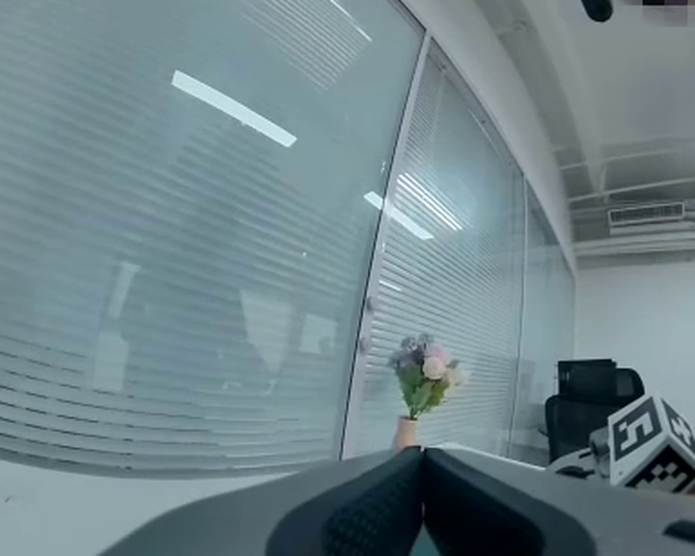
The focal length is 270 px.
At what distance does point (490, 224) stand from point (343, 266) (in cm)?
84.4

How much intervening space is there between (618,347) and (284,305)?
375.4 centimetres

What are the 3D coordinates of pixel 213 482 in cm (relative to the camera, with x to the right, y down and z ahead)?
(-24.7, 33.0, 38.5)

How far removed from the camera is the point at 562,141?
7.370 feet

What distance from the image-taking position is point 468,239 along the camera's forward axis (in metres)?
0.98

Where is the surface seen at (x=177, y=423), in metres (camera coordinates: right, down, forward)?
(-0.290, 0.223, 0.397)

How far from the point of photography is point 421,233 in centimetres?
80.1

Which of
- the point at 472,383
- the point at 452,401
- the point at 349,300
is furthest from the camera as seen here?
the point at 472,383

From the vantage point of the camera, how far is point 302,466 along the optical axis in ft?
1.64

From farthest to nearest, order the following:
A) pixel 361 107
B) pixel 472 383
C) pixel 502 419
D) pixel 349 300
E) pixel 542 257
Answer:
pixel 542 257 → pixel 502 419 → pixel 472 383 → pixel 361 107 → pixel 349 300

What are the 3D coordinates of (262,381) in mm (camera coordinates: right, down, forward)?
(-163, 187, 492)

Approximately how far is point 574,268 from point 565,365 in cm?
223.1

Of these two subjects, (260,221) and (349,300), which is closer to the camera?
(260,221)

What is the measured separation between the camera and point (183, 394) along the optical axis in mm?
412

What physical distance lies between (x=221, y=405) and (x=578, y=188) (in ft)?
13.15

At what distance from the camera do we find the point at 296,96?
0.59m

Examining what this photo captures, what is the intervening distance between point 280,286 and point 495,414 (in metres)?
1.12

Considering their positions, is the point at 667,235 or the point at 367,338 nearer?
the point at 367,338

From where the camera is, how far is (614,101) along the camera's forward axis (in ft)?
4.98

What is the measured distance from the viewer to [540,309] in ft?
5.19

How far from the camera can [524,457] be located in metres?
1.24

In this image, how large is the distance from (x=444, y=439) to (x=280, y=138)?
98.5cm

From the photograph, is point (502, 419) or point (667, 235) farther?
point (667, 235)
